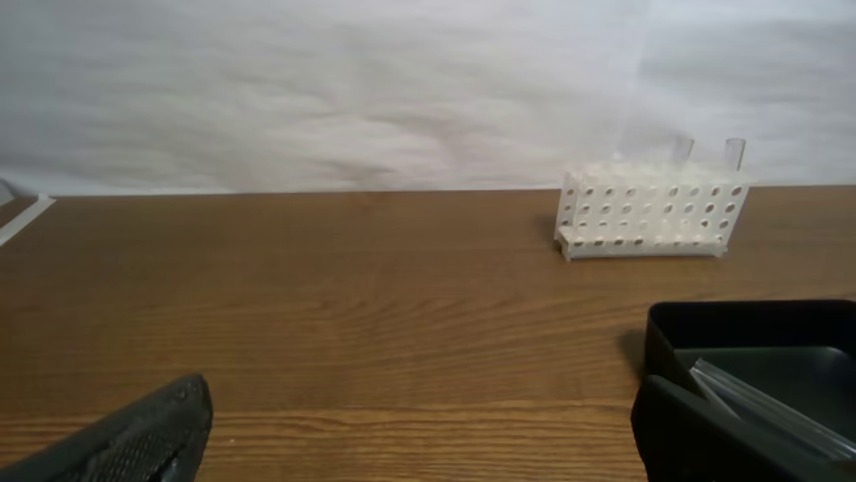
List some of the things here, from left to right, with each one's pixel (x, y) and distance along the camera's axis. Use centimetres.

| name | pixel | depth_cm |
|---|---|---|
| white test tube rack | [680, 206] | 44.6 |
| clear plastic tube | [726, 392] | 30.5 |
| black plastic bin | [799, 354] | 34.4 |

